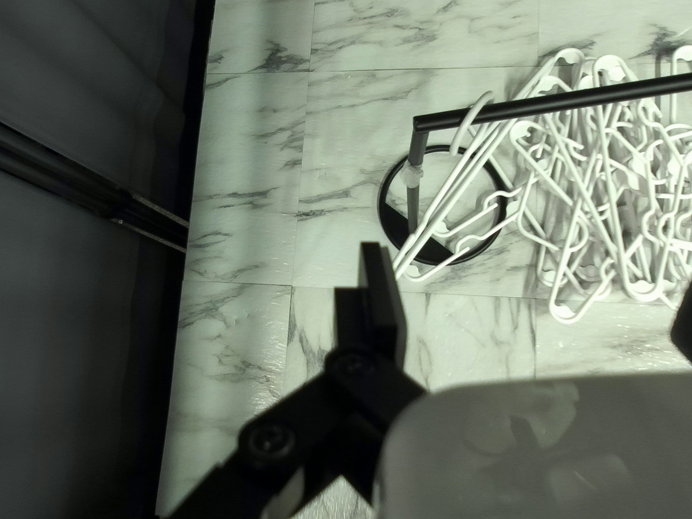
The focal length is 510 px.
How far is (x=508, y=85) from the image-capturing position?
2.341ft

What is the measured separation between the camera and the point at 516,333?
0.65 m

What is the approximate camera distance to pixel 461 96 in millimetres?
719

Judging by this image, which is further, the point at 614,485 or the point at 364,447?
the point at 364,447

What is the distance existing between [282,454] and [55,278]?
2.102 ft

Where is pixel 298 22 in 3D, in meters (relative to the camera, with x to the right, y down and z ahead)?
(-0.070, -0.345, 0.775)

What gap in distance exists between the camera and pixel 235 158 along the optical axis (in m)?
0.75

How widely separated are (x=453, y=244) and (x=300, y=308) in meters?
0.21

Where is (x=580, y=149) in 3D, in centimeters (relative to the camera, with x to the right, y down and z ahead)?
(28.6, -13.4, 66.6)

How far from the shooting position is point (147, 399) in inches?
32.35

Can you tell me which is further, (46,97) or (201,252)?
(201,252)

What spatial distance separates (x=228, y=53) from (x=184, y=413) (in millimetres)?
519

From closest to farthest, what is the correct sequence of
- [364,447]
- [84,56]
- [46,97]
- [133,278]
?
[364,447] → [46,97] → [84,56] → [133,278]

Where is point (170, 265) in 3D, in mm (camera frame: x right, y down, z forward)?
(-301, 10, 890)

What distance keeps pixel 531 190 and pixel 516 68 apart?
16.7 centimetres

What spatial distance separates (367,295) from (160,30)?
2.942 ft

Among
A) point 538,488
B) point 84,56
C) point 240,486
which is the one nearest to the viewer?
point 538,488

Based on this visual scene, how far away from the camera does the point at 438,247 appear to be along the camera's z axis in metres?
0.68

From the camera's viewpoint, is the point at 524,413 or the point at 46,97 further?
the point at 46,97

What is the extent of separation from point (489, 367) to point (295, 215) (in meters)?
0.32

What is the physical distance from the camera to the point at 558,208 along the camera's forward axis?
0.67 metres

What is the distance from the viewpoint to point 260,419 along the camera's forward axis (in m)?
0.10

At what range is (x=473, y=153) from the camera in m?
0.65
